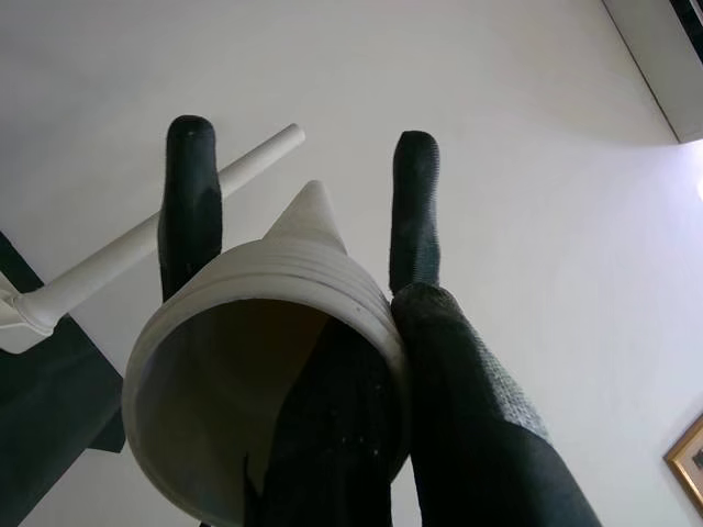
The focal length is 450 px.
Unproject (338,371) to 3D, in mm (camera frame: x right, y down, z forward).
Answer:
(-2, 15, 63)

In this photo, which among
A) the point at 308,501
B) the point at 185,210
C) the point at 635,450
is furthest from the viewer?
the point at 635,450

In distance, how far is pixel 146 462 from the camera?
75 millimetres

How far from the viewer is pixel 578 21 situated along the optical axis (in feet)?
2.657

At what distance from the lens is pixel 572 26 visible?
0.808 m

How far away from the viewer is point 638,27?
80.6cm

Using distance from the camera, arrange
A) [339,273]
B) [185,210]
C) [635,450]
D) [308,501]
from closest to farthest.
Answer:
1. [308,501]
2. [339,273]
3. [185,210]
4. [635,450]

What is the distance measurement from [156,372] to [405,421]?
1.73 inches

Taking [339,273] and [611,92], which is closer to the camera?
[339,273]

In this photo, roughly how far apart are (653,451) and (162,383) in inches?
38.41

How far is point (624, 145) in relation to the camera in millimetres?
819

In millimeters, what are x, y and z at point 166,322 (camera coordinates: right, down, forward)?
(-29, 9, 68)

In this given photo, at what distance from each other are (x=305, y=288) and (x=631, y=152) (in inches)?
36.94

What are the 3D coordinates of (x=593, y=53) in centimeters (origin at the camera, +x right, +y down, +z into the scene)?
(43.8, -38.9, 81.5)

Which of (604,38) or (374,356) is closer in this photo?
(374,356)

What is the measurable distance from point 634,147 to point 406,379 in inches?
36.98

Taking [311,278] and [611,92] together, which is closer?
[311,278]

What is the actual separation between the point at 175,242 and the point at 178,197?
1.4cm

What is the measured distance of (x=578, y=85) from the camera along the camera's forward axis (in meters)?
0.805

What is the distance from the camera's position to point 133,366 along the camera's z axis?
0.230ft

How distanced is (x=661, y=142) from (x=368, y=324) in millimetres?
987

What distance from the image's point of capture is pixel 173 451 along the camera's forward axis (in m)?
0.079

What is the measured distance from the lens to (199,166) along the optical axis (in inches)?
5.55
